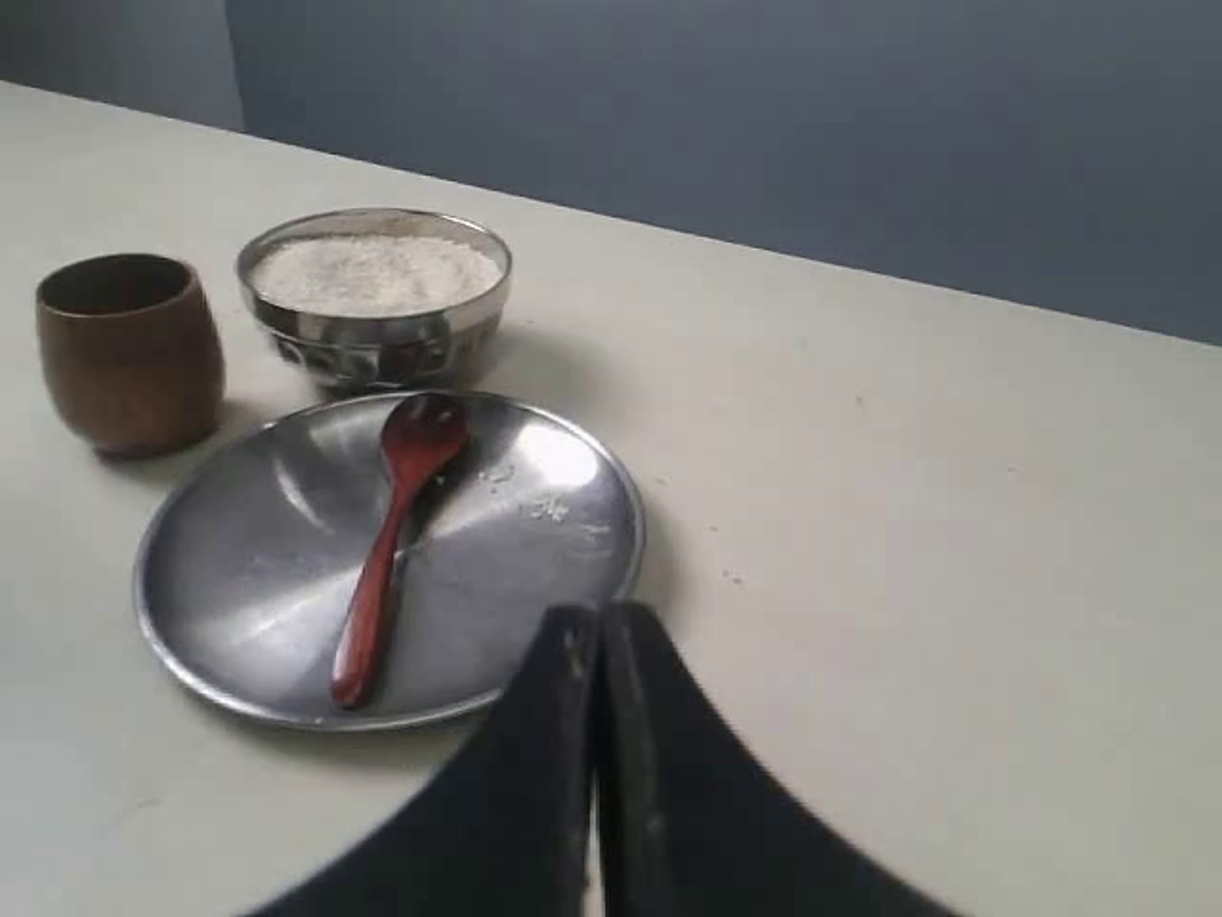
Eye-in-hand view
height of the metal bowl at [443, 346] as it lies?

6.1 cm

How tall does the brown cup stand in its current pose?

8.1 cm

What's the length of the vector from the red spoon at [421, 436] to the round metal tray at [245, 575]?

10.1 cm

